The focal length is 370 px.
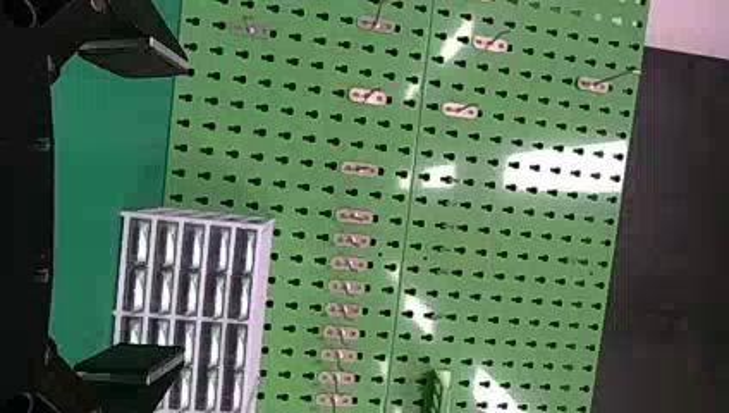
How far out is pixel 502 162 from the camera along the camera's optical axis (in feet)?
2.651

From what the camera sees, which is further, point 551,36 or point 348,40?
point 551,36

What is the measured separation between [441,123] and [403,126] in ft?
0.263

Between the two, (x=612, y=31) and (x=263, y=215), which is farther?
(x=612, y=31)

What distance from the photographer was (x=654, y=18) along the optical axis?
3.103 feet

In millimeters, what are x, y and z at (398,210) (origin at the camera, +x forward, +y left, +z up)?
(787, -72, -3)

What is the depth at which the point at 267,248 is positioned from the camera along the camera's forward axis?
0.713 m

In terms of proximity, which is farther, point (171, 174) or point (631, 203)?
point (631, 203)

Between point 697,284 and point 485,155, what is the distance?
2.290 ft

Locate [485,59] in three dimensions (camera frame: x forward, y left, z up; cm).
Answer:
(79.3, -26.1, 32.1)

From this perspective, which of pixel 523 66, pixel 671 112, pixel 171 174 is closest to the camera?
pixel 171 174

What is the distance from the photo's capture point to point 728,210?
950 millimetres

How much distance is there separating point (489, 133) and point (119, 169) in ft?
2.281

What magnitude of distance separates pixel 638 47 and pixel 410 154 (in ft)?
1.926

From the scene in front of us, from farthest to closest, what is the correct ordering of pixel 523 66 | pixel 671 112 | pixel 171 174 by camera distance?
pixel 671 112 > pixel 523 66 > pixel 171 174

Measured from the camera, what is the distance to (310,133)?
0.757 meters

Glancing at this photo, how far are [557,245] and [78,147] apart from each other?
2.948ft

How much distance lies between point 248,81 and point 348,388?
26.42 inches

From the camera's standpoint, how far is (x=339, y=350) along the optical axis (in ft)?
2.597

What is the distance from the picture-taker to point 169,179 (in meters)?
0.730

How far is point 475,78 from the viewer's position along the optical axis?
791 millimetres

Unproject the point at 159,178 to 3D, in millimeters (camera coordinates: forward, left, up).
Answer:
(699, 388, 59)

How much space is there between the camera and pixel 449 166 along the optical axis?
2.609ft
